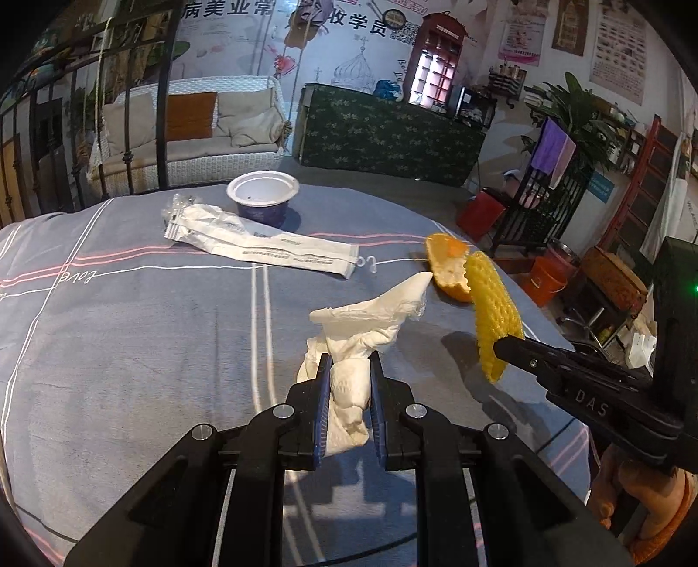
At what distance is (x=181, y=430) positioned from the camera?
0.14m

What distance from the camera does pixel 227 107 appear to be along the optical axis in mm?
1251

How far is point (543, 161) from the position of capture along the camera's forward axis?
1.09 meters

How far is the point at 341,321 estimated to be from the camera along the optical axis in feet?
0.41

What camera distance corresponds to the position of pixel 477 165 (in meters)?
2.52

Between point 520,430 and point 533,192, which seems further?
point 533,192

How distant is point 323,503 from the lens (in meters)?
0.13

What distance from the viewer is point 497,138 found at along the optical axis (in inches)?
86.56

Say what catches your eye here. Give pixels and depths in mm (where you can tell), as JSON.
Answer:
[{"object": "white wicker sofa", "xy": [211, 161], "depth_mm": 1031}, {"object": "peel", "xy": [449, 271], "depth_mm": 320}, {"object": "cloth", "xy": [131, 327], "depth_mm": 183}, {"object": "net", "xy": [495, 314]}, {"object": "cup", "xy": [263, 196], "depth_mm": 318}, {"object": "wrapper", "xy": [262, 244], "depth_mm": 304}]

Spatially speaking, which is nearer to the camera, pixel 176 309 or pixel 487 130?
pixel 176 309

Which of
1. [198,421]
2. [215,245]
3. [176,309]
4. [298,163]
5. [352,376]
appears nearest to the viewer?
[352,376]

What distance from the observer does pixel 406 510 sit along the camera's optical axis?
0.13m

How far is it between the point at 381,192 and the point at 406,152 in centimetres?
70.1

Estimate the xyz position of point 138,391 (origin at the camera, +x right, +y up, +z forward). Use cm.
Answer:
(-16.3, -7.5, 14.7)

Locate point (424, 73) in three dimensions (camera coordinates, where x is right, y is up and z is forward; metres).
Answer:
(0.749, 2.262, 1.979)

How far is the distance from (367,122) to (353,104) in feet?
0.68

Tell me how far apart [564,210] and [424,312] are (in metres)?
2.39

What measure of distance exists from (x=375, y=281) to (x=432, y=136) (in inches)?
98.67
